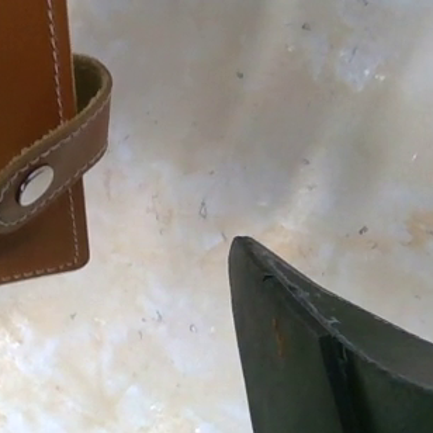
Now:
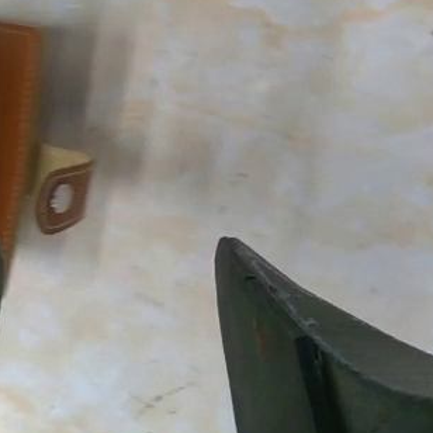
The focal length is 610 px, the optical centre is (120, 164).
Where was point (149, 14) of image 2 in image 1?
out of view
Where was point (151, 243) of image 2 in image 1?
hidden
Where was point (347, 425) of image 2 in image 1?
on the gripper
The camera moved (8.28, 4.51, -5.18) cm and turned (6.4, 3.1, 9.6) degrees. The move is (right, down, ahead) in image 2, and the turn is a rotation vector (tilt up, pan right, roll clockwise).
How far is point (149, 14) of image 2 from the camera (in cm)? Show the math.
In image 1: out of view, so can't triangulate
Estimated depth: about 23.4 cm
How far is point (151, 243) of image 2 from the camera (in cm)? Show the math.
In image 1: hidden, so can't triangulate
Estimated depth: about 24.6 cm
